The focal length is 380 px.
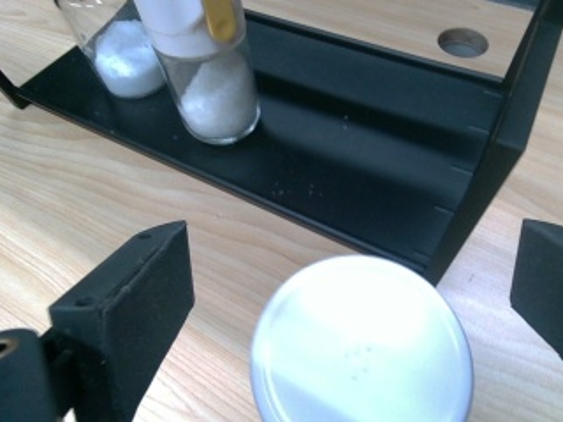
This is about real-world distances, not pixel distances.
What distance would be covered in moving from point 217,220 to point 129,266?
0.687ft

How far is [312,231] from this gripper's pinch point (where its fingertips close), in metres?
0.158

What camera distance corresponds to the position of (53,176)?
1.057ft

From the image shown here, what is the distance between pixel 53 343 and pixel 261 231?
21.2cm

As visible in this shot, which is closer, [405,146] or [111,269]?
[111,269]

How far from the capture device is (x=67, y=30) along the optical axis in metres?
0.437

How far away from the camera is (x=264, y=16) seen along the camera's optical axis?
1.282 ft

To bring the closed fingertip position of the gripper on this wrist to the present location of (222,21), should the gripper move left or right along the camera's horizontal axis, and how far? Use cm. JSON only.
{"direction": "left", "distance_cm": 5.0}

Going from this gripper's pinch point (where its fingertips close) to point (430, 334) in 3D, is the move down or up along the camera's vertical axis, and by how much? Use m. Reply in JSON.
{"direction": "down", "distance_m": 0.025}

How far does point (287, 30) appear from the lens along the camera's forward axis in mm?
380

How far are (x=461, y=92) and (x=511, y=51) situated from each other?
100mm

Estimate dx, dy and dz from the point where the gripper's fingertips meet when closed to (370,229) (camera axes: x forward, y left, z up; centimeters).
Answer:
(14.0, -4.1, -0.4)

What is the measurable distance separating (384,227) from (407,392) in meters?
0.164

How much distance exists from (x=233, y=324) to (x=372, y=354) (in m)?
0.154

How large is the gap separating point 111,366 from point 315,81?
0.311 meters

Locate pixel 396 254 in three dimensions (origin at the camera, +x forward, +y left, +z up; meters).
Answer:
(0.238, -0.074, -0.028)

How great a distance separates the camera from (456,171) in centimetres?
26.8

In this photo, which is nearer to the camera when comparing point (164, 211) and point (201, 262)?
point (201, 262)

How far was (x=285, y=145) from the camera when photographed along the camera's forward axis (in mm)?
298

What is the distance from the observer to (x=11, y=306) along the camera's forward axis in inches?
10.39

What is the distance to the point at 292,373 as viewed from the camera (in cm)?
10.0

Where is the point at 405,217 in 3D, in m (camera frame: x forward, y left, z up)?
(0.253, -0.084, -0.004)

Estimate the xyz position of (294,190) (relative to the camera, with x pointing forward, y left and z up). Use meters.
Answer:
(0.274, -0.010, 0.014)

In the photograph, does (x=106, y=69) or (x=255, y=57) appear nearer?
(x=106, y=69)

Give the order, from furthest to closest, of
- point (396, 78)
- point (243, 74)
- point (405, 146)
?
point (396, 78)
point (405, 146)
point (243, 74)

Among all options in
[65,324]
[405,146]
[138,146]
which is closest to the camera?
[65,324]

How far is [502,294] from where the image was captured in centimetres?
23.0
